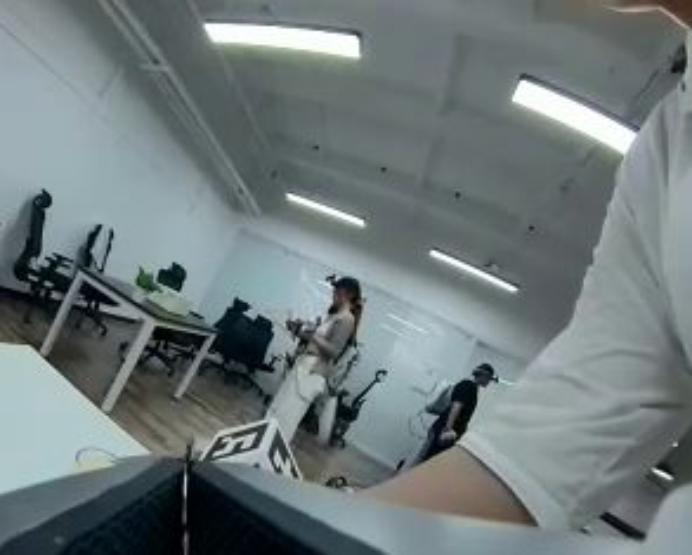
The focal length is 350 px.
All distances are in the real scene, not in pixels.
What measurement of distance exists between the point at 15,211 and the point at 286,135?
3.985m

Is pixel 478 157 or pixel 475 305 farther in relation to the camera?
pixel 475 305

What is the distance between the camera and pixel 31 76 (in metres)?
1.929

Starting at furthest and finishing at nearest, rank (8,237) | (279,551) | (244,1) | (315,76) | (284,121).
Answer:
(284,121) → (315,76) → (244,1) → (8,237) → (279,551)

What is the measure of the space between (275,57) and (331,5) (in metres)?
1.082

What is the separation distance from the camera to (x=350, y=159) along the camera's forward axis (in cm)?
529.5

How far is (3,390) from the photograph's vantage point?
31.7 centimetres

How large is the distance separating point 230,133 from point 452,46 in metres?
3.063

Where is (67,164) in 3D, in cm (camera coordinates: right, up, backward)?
(-250.8, 115.7, -258.7)

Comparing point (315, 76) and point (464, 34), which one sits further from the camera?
point (315, 76)

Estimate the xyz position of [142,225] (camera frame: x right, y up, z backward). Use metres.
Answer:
(-2.485, 0.701, -3.980)

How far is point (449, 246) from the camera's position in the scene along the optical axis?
6052 millimetres

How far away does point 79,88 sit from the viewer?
2.437 meters

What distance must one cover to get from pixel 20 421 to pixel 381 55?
12.338 feet

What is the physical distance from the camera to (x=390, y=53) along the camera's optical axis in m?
3.161

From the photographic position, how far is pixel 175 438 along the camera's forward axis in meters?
2.185

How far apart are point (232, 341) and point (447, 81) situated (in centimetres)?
399.7

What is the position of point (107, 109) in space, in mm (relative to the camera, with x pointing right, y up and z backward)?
(-2224, 1777, -2851)

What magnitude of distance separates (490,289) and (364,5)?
4485mm

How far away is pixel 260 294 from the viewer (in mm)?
5820

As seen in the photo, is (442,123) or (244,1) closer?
(244,1)

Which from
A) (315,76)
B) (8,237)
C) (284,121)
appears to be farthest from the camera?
(284,121)

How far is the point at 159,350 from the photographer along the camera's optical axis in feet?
11.246
